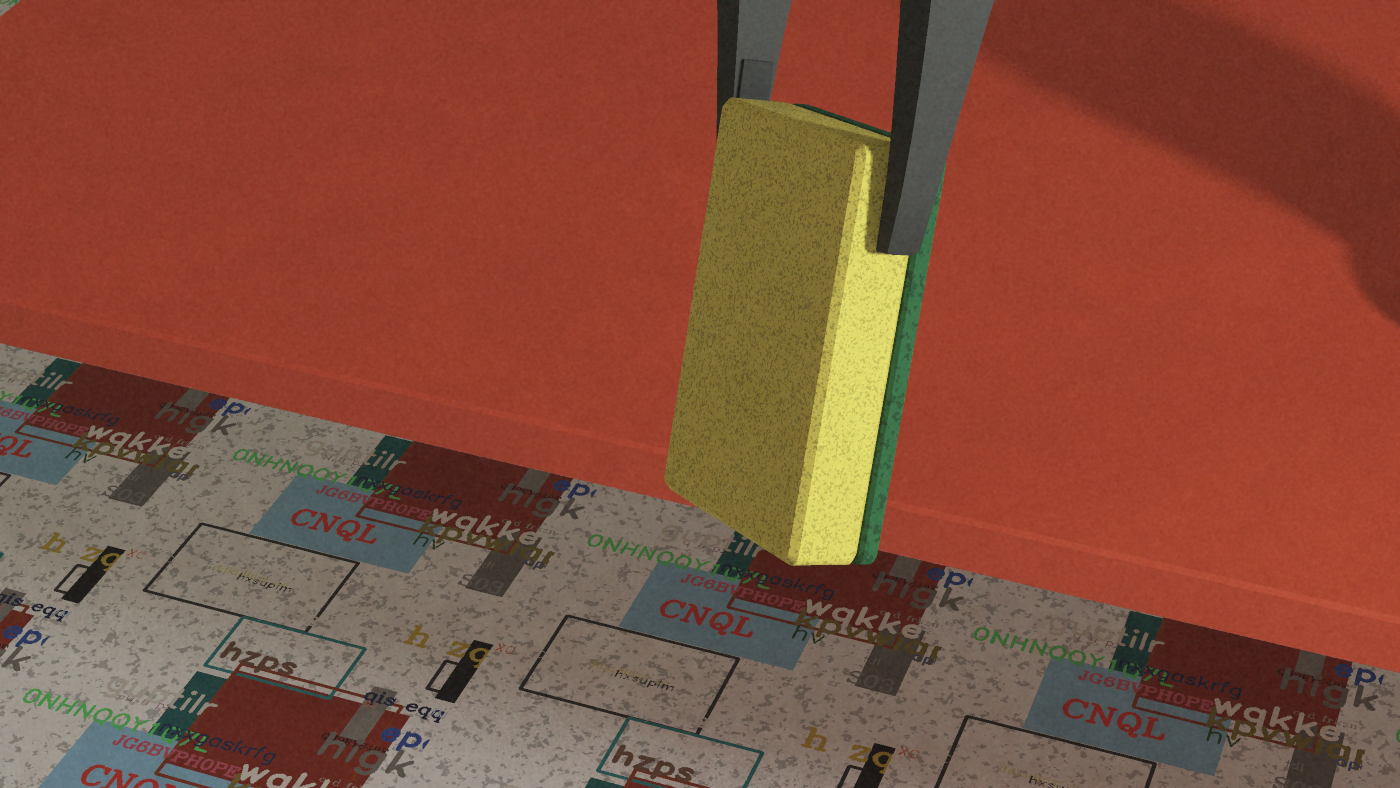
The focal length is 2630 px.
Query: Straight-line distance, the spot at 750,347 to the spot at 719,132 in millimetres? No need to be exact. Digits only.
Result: 62
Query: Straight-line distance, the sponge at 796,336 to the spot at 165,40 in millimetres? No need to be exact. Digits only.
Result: 777
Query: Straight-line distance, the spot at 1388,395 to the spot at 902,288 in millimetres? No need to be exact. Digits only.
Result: 505
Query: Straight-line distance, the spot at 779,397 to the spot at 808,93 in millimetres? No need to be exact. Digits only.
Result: 664
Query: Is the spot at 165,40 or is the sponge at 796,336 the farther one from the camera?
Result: spot at 165,40
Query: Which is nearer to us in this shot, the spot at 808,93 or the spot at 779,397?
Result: spot at 779,397
